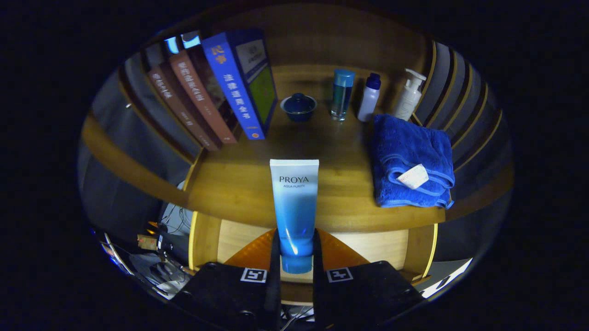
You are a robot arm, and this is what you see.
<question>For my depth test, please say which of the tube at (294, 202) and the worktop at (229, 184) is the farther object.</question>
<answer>The worktop</answer>
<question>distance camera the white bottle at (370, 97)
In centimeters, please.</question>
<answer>24.0 cm</answer>
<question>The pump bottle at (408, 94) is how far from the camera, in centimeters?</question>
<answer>20.1 cm</answer>
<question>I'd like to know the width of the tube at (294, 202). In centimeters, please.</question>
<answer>3.0 cm</answer>
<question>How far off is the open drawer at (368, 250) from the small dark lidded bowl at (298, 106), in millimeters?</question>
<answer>383 mm</answer>
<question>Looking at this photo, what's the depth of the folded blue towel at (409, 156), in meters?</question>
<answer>0.185 m</answer>
